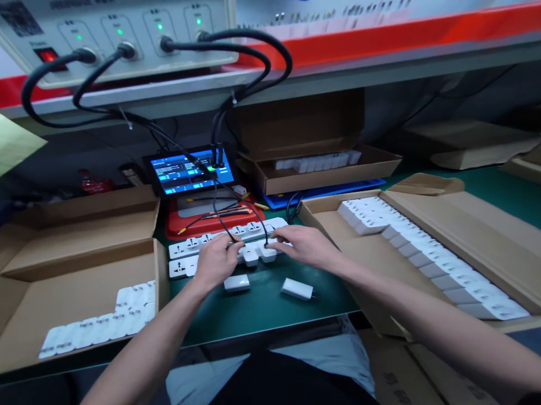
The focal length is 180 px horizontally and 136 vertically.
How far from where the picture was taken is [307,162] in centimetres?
76.2

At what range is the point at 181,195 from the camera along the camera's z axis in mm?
637

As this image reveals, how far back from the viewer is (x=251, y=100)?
32.7 cm

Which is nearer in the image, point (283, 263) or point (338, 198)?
point (283, 263)

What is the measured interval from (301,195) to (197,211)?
370mm

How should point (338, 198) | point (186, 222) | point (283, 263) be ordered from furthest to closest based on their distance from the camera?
1. point (338, 198)
2. point (186, 222)
3. point (283, 263)

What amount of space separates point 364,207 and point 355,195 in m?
0.055

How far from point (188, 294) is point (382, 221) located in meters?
0.541

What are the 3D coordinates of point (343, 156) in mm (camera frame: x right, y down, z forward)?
(271, -235, 786)

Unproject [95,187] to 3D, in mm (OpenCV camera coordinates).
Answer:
(-639, -72, 533)

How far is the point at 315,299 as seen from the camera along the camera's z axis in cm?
45.1

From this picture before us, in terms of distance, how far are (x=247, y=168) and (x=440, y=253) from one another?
2.149 feet

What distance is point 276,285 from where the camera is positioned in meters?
0.459

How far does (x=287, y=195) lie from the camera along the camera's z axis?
0.695 m

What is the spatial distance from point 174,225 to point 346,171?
60.5cm

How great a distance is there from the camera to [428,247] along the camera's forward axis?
1.719 ft

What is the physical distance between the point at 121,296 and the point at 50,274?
0.296 metres

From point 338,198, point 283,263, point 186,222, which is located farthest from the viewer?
point 338,198

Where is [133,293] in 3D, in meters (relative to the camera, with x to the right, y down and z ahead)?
(-0.313, 0.282, 0.351)

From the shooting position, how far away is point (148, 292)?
36.0cm

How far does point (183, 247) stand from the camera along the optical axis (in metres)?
0.476

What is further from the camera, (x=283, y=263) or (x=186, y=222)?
(x=186, y=222)
